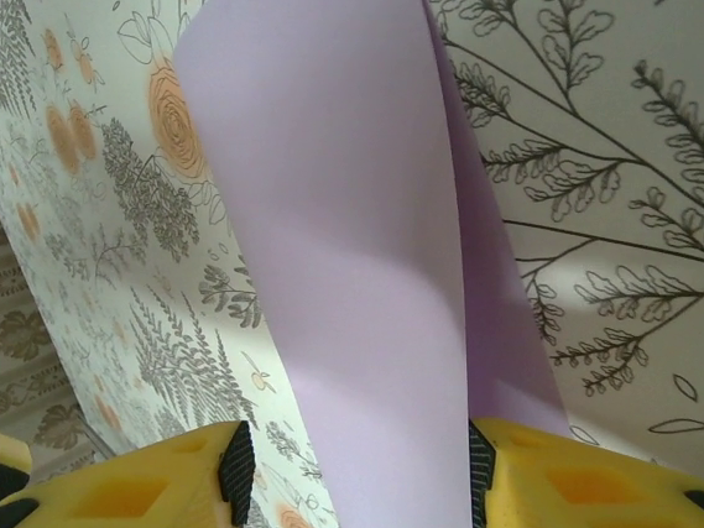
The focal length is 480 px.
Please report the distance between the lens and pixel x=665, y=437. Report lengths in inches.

3.3 in

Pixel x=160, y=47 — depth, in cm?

15.9 cm

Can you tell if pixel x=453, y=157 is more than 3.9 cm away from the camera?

yes

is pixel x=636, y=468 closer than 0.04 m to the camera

no

